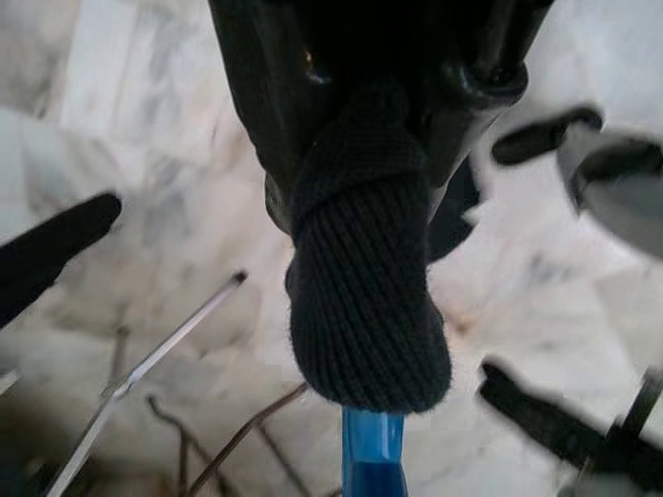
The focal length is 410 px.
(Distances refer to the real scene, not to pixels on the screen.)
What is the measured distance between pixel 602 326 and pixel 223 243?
0.88 metres

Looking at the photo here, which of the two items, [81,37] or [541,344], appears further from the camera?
[541,344]

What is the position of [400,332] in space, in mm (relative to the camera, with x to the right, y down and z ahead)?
(8, 9, 50)

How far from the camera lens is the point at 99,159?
88.6cm

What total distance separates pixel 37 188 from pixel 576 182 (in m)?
1.06

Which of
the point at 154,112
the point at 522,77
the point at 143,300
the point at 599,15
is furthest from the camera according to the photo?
the point at 143,300

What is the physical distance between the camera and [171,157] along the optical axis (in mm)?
869

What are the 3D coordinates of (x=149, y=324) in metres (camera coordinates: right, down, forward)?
(-0.484, 0.184, 1.077)

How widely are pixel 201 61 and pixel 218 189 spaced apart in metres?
0.25

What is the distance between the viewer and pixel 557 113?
0.72m

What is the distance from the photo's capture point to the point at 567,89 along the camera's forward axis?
2.305 feet

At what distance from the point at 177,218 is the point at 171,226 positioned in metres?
0.03

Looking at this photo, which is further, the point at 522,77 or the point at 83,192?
the point at 83,192

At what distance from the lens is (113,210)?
0.83m

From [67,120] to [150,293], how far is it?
427 mm

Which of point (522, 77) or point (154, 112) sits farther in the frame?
point (154, 112)

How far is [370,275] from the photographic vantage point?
5.1 cm

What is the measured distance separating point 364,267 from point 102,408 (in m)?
0.91

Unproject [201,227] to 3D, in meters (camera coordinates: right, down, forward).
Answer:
(-0.302, -0.061, 0.936)

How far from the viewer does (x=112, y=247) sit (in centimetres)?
98.1

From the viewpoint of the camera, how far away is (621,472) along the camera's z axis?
8.90 inches

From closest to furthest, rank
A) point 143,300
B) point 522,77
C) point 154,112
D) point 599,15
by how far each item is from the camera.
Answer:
point 522,77
point 599,15
point 154,112
point 143,300

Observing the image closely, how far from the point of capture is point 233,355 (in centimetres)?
110.1
